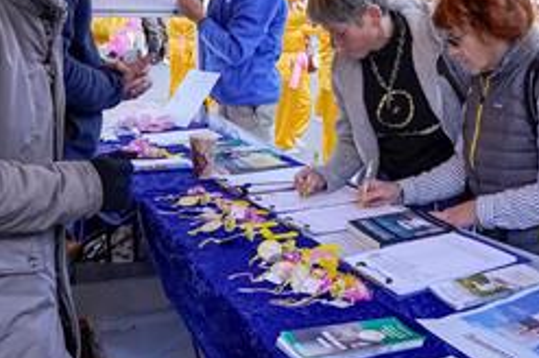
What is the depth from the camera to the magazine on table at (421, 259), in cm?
153.2
